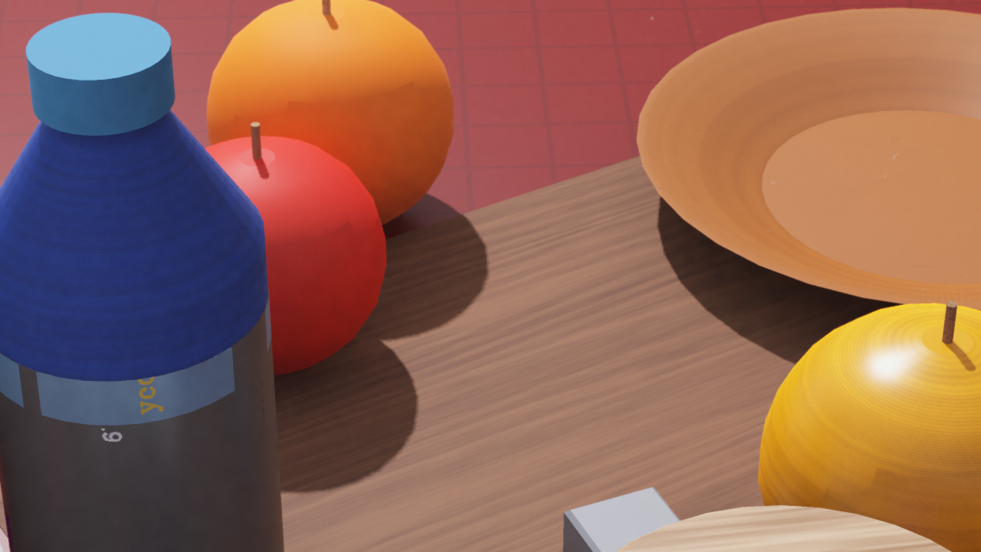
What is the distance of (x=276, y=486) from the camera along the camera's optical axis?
564mm

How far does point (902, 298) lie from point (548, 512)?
12.1cm

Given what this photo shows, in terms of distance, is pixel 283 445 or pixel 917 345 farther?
pixel 283 445

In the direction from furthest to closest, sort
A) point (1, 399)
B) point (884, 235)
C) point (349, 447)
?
point (884, 235), point (349, 447), point (1, 399)

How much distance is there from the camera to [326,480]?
636 mm

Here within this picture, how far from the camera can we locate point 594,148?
782 millimetres

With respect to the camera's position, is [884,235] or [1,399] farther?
[884,235]

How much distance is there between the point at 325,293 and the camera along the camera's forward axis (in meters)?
0.644

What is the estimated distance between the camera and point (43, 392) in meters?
0.519

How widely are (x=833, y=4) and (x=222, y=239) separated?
0.403m

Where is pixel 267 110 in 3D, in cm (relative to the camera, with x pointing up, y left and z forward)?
(4.8, 6.4, 69.6)

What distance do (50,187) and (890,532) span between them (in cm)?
20.1

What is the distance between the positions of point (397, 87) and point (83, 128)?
0.685ft

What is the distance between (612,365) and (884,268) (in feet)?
0.303

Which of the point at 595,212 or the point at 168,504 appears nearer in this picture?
the point at 168,504

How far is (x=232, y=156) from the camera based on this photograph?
65.4 centimetres

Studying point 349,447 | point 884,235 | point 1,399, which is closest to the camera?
point 1,399

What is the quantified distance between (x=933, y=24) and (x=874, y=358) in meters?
0.282

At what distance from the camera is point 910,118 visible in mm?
789

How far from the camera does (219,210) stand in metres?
0.520

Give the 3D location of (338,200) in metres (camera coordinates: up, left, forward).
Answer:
(0.020, 0.041, 0.649)

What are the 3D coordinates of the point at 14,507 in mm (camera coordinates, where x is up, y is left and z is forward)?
(-52, 108, 550)

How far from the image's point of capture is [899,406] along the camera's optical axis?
54.5cm
